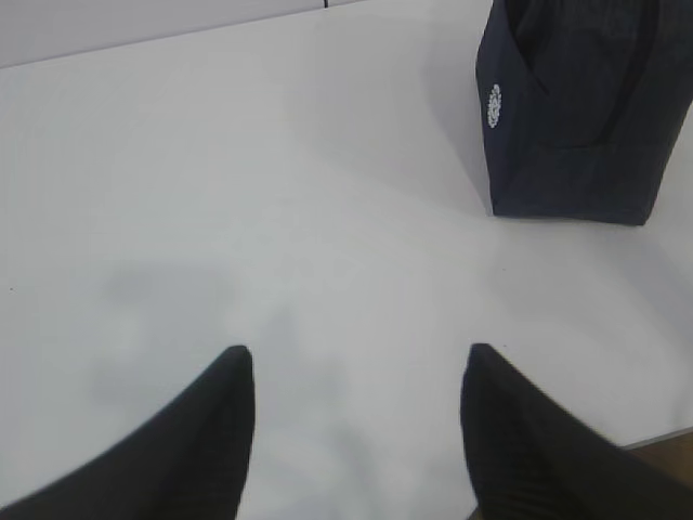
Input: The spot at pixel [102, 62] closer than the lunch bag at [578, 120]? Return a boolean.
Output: False
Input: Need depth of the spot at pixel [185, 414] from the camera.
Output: Roughly 8.7 centimetres from the viewpoint.
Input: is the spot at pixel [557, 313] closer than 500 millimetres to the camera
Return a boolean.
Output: True
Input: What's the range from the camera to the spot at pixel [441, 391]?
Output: 36.3 centimetres.
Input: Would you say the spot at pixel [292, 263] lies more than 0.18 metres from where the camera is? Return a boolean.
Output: True
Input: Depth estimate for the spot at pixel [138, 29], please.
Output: Maybe 61.7 centimetres.
